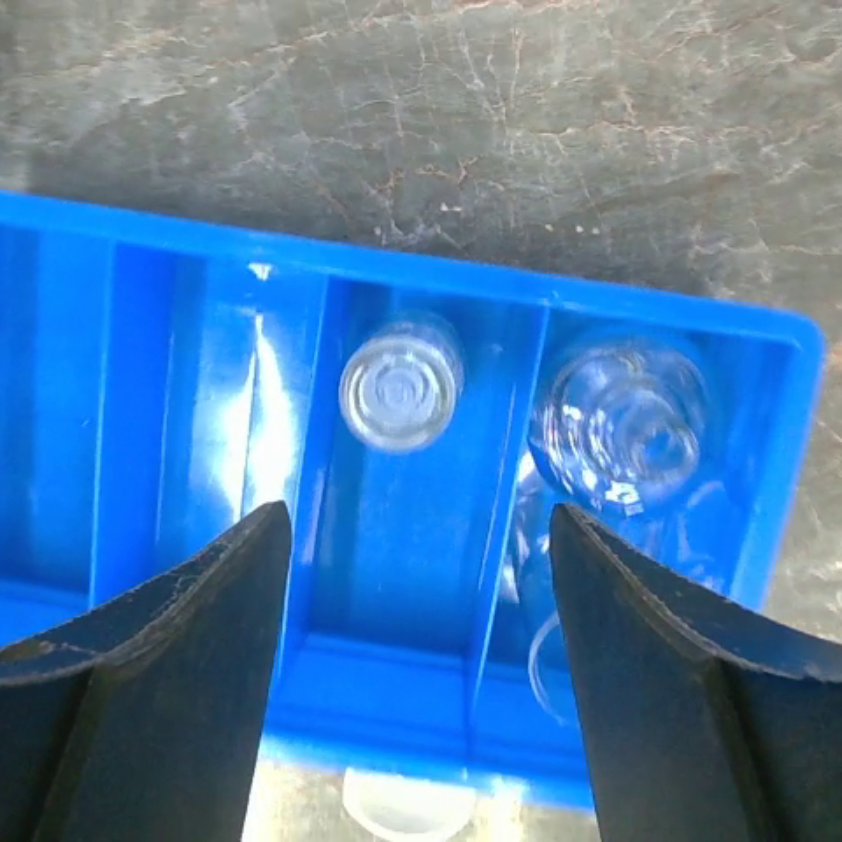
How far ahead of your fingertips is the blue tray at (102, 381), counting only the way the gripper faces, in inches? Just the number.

4.1

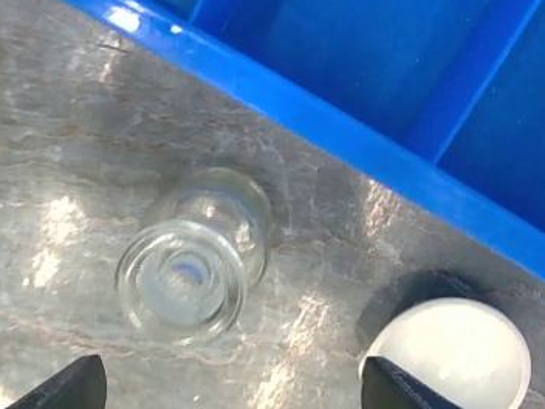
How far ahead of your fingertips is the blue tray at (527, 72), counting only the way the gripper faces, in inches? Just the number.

4.8

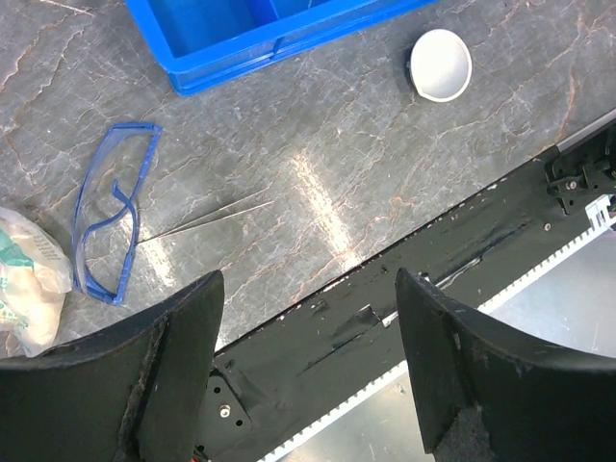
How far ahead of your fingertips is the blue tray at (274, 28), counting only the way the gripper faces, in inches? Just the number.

7.1

